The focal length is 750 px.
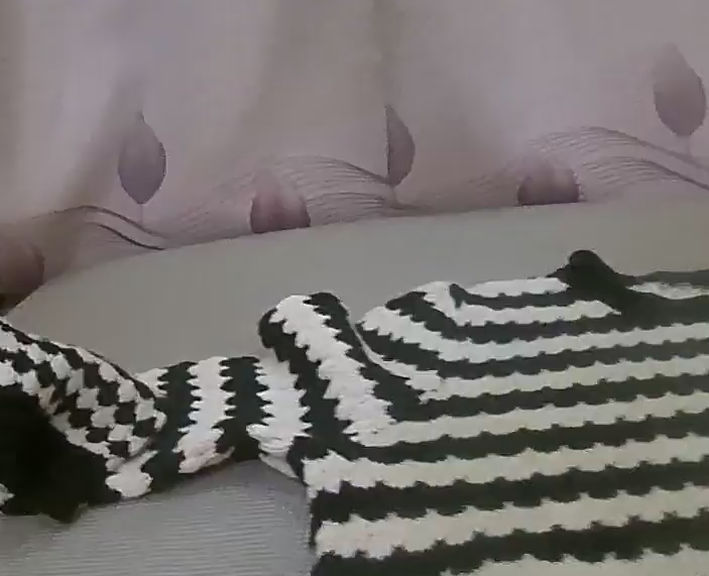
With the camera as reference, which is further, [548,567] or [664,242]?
[664,242]

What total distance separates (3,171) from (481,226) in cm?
47.0

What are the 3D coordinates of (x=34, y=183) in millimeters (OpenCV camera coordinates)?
(-322, -118, 716)

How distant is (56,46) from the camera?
0.681 m

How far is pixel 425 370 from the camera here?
38.0cm

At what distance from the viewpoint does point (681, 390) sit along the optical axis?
32.2 centimetres

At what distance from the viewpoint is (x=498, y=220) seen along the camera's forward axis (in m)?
0.660

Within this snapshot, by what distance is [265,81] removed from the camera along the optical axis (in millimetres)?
699

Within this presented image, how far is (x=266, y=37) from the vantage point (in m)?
0.684

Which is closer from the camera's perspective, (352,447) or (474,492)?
(474,492)

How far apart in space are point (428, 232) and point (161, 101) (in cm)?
29.4

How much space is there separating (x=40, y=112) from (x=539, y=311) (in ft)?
1.749

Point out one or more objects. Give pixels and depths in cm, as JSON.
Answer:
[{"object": "pale curtain", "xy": [239, 75], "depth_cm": 70.0}, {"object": "black-and-white striped knitted cardigan", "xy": [693, 498], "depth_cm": 25.0}]

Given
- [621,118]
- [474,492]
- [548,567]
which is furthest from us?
[621,118]

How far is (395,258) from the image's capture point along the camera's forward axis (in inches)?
23.57

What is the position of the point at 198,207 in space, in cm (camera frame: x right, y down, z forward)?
(-15.7, -8.5, 75.1)

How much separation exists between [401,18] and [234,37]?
0.534 ft

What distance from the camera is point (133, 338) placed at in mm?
536
